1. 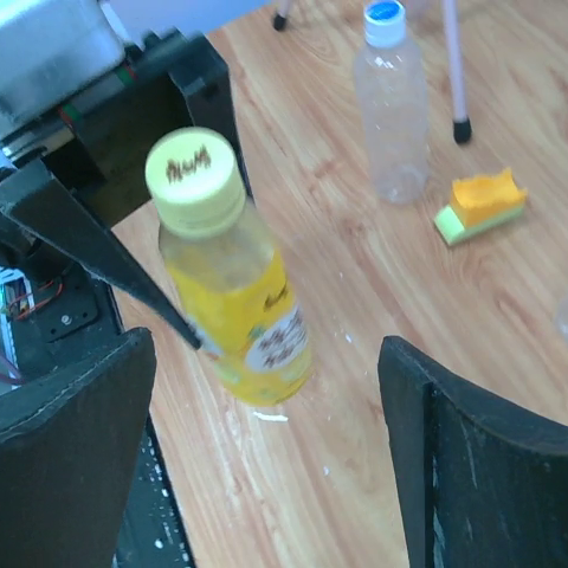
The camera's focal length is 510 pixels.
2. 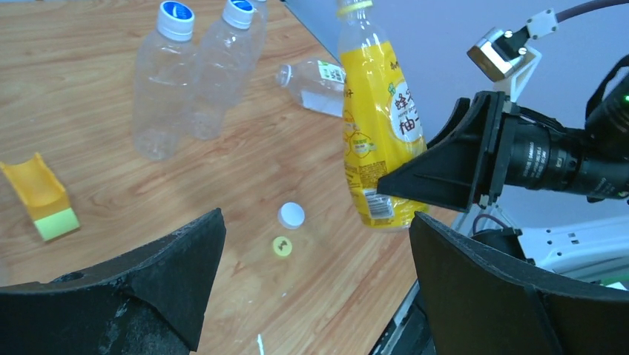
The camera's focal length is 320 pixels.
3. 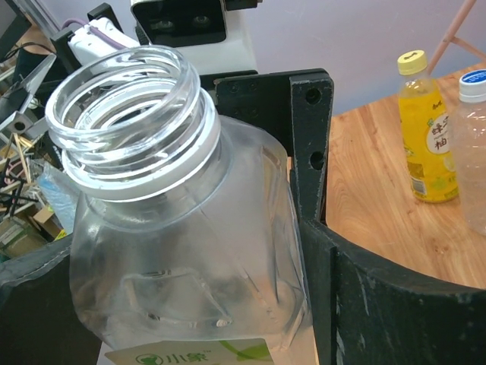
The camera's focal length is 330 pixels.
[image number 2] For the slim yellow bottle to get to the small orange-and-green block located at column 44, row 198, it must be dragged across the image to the left.
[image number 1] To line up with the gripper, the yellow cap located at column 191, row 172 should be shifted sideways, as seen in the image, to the right.
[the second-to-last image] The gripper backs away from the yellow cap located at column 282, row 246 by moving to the right.
